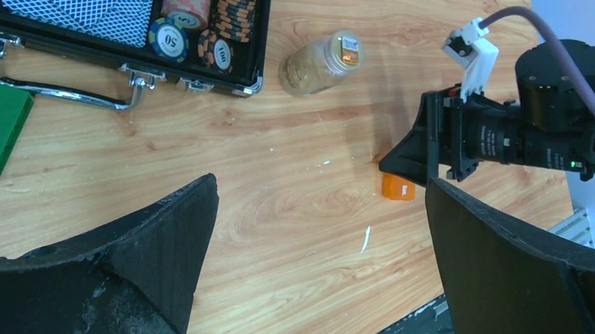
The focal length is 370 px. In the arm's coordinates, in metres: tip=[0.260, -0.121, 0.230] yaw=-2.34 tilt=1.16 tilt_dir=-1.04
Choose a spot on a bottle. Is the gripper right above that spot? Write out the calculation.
Bottle: pixel (329, 59)
Spot straight below the gripper: (193, 198)
Gap right in the picture: about 0.090 m
Gap up in the picture: about 0.125 m
Picture right, in the arm's axes = (cos(yaw), sin(yaw)) = (cos(-2.34), sin(-2.34)) = (-0.696, -0.718)
Picture up, in the arm's axes = (-sin(yaw), cos(yaw)) = (0.718, -0.696)
Move = gap right * picture right + gap up * picture up = 0.090 * (-0.696, -0.718) + 0.125 * (0.718, -0.696) = (0.027, -0.152) m
Goal = tip + move = (0.260, -0.121) + (0.027, -0.152) = (0.287, -0.273) m
Length of the move = sqrt(0.027^2 + (-0.152)^2) = 0.154 m
Lined up (within 0.02 m)? 0.154 >= 0.02, so no
